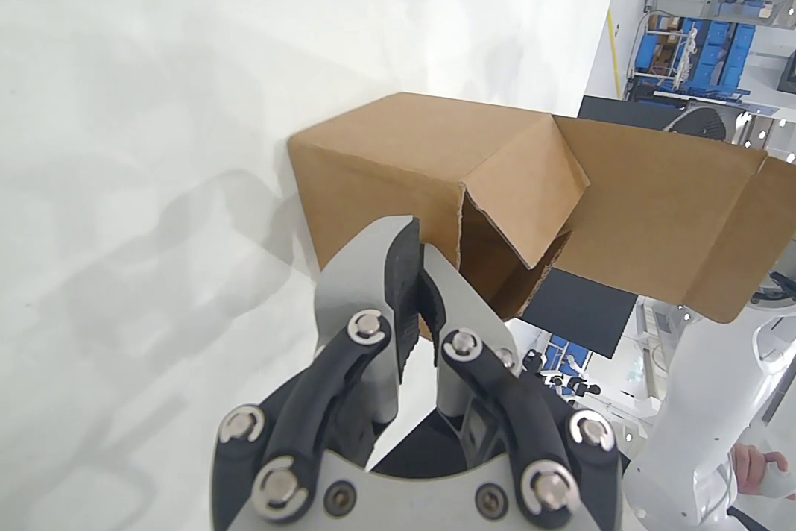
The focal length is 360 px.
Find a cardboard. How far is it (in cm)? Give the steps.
Position in the image: (671, 217)
Edge pixels: (296, 179), (778, 255)
Span in pixels = √((778 - 296)² + (255 - 179)²) = 488 px
Real span ≈ 20.2 cm
Distance from the camera = focal length · real span / span in pixels = 360 · 20.2 / 488 = 14.9 cm
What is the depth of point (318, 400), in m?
0.07
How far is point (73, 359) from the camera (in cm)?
10.4
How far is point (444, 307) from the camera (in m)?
0.10
